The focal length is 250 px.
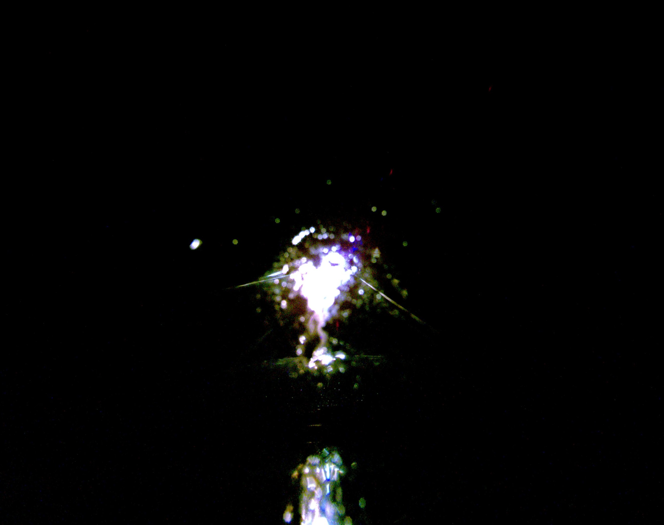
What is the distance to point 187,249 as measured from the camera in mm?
77506

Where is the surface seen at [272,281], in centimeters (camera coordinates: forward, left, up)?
(2314, 599, -190)

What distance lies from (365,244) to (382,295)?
522 inches

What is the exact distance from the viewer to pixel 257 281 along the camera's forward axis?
892 inches

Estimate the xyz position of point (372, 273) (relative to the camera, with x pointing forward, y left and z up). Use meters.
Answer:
(29.12, -4.17, -1.49)

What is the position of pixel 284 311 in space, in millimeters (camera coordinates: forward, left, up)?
(7700, 1604, -1554)

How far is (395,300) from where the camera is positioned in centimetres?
959

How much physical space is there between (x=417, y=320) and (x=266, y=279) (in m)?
21.1

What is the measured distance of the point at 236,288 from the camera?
58.1 ft

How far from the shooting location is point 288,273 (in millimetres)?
37426

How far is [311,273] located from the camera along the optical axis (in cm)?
3427

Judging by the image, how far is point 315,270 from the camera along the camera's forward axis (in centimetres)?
3402

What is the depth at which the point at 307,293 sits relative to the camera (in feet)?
42.8

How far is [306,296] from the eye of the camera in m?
12.1
